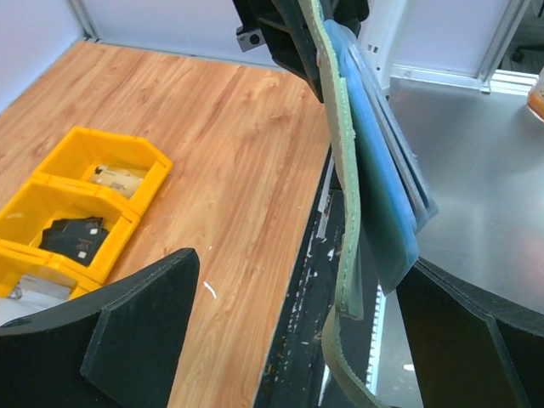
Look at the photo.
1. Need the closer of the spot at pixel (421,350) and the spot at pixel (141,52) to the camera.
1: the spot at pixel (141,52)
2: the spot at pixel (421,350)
2
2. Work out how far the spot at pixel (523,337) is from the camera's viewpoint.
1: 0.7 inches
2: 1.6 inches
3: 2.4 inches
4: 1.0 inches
3
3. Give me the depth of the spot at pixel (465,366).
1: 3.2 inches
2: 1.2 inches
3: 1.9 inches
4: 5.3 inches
1
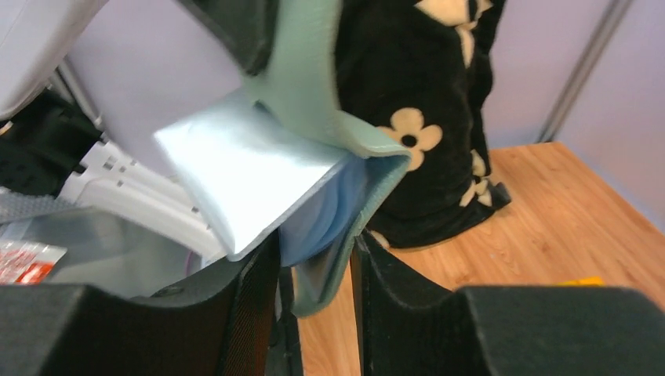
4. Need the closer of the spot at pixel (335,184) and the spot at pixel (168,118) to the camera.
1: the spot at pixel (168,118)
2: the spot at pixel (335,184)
2
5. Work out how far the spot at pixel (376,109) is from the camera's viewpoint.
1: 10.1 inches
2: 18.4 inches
2
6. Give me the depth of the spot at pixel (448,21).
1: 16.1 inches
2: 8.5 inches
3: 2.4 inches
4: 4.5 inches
1
